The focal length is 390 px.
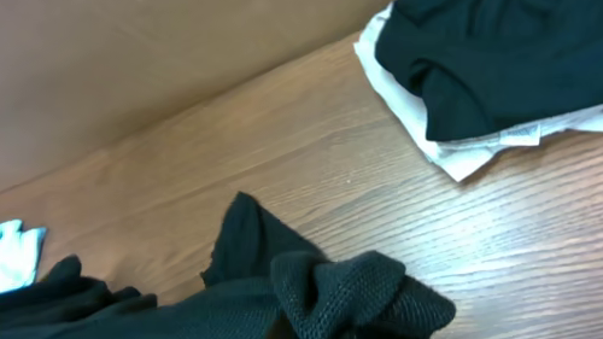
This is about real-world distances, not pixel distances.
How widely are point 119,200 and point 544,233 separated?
676 millimetres

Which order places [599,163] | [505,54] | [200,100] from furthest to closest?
[200,100] > [599,163] > [505,54]

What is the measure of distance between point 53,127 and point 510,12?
2.341 feet

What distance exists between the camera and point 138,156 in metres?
0.742

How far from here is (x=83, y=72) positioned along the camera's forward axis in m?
0.574

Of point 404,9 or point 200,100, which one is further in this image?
point 200,100

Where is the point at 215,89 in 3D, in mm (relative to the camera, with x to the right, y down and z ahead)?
(-149, -138, 684)

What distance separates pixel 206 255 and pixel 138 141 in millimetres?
287

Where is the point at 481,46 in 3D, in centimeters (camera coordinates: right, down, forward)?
(17.6, -12.0, 37.4)

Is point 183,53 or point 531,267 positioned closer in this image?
point 531,267

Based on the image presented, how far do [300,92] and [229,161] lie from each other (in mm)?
160

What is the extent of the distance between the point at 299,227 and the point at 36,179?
2.147 feet

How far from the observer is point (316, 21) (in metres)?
0.578

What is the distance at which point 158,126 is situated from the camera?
741 mm

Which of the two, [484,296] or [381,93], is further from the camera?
[381,93]

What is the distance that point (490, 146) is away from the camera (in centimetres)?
42.4

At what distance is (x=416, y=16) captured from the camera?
420mm

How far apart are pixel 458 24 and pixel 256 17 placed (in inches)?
10.97

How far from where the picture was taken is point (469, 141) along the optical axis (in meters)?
0.415

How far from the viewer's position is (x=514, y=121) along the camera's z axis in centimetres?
35.8

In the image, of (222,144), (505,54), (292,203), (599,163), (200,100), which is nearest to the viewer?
(505,54)

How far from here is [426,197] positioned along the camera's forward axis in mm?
489

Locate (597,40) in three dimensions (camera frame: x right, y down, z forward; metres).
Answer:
(0.264, -0.115, 0.336)
